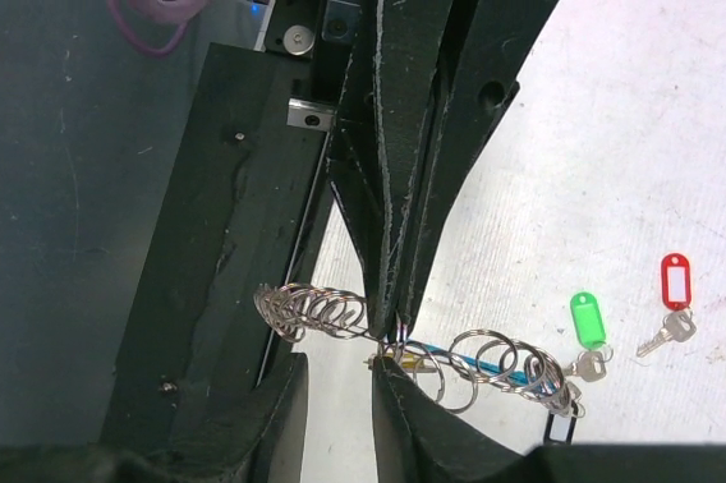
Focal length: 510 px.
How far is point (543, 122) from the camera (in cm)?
45.0
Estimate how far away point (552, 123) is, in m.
0.449
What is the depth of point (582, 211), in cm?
43.9
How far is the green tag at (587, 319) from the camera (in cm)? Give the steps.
Real span: about 4.9 cm
Endpoints: (581, 293), (595, 349)
Apparent span = sqrt((595 - 581)^2 + (349 - 293)^2) = 58 px
Distance = focal length * real span / apparent span = 510 * 4.9 / 58 = 43.1 cm
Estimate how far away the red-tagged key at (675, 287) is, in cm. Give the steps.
Real span: about 4.8 cm
Endpoints: (674, 253), (677, 309)
Apparent span = sqrt((677 - 674)^2 + (309 - 253)^2) = 56 px
Distance = focal length * real span / apparent span = 510 * 4.8 / 56 = 43.7 cm
